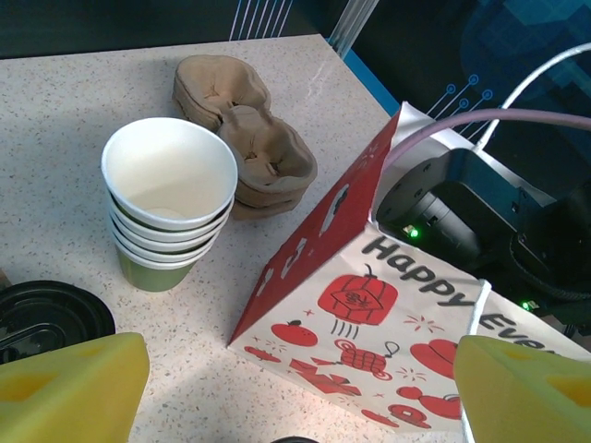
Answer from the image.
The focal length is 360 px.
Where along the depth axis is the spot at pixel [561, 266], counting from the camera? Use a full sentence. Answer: The spot at pixel [561, 266] lies at roughly 189 mm from the camera.
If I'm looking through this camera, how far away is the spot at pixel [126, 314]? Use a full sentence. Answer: In this image, the depth of the spot at pixel [126, 314] is roughly 347 mm.
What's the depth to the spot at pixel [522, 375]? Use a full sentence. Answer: The camera depth at the spot at pixel [522, 375] is 68 mm.
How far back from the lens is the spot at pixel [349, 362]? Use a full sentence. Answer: The range from the camera to the spot at pixel [349, 362] is 292 mm.
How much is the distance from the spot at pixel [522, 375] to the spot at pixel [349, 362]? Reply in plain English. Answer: Straight-line distance, the spot at pixel [522, 375] to the spot at pixel [349, 362]: 240 mm.
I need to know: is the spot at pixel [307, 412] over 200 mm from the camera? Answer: yes
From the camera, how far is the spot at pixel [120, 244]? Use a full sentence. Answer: From the viewpoint of this photo, the spot at pixel [120, 244] is 270 mm away.
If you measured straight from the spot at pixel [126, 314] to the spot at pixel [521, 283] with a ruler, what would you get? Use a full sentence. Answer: From the spot at pixel [126, 314] to the spot at pixel [521, 283] it is 331 mm.
